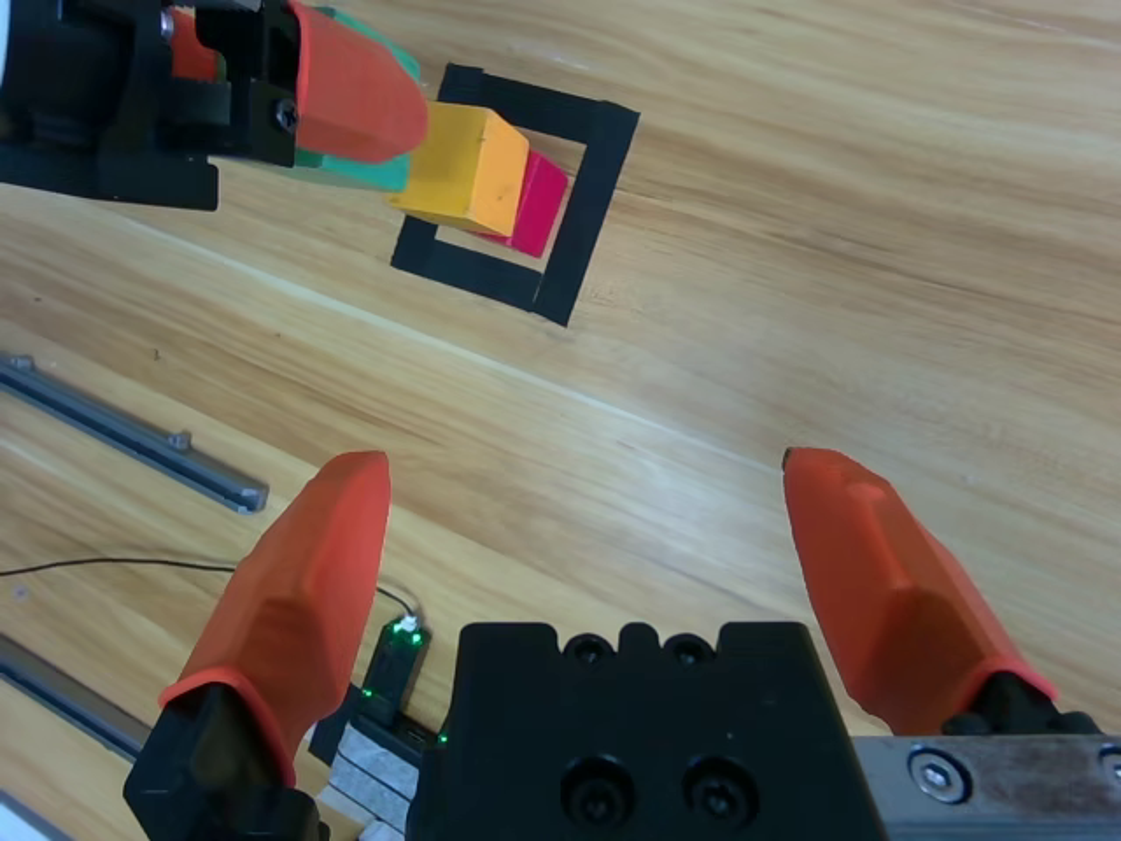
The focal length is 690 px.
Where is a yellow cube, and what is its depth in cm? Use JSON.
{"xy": [468, 165], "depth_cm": 25.3}
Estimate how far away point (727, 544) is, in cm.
31.7
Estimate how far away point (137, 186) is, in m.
0.137
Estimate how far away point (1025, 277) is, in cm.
27.1
